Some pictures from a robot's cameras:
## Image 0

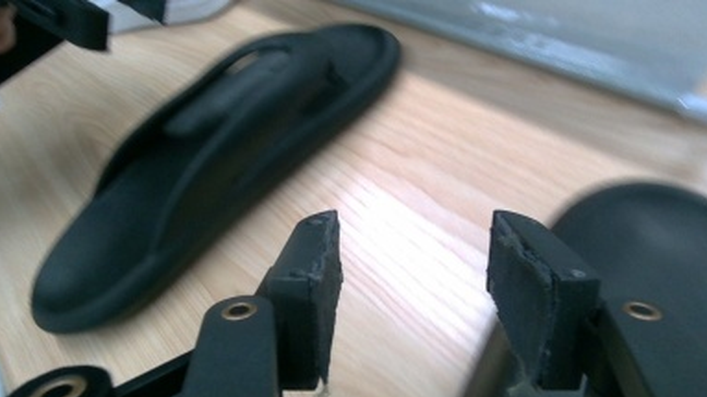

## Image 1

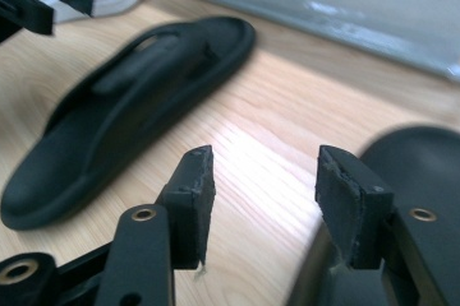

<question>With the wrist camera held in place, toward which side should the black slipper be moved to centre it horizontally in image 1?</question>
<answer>Right</answer>
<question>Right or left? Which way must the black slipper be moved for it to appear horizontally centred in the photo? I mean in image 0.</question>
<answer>Right</answer>
